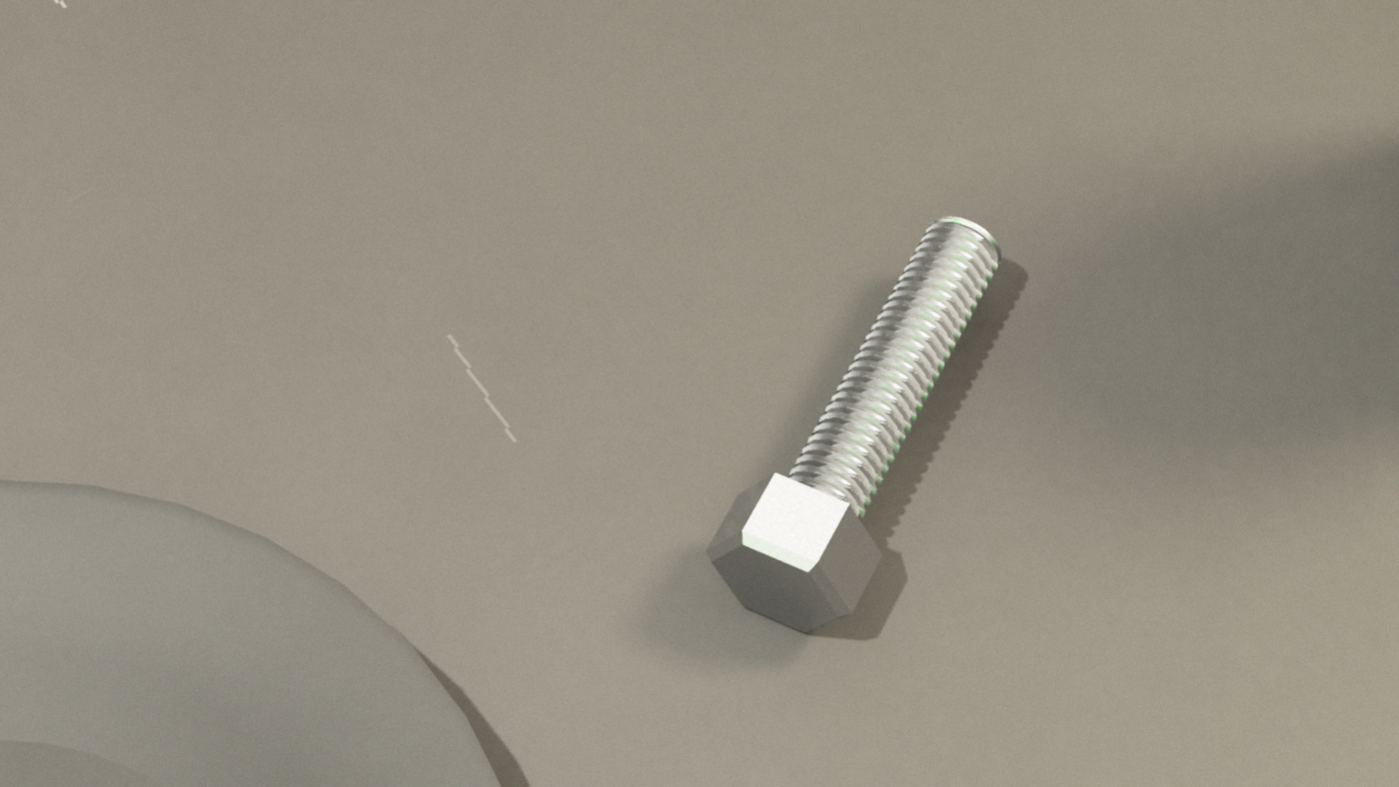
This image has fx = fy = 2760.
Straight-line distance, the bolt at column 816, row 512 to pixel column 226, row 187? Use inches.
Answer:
5.9 inches
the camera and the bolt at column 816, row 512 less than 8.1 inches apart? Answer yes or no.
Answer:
no
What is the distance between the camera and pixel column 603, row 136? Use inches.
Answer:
22.2 inches
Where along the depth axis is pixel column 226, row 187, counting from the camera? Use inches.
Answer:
22.0 inches
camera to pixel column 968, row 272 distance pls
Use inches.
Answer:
20.6 inches
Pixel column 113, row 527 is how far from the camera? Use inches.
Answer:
19.3 inches
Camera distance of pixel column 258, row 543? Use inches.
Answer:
19.1 inches
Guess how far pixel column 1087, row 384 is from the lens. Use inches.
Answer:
20.9 inches
